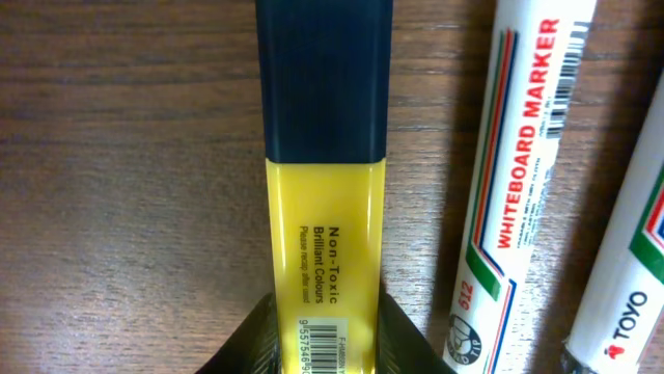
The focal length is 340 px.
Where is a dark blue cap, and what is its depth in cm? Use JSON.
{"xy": [324, 36], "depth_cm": 5.9}
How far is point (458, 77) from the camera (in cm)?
7.7
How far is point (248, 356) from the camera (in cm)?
6.0
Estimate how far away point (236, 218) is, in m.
0.09
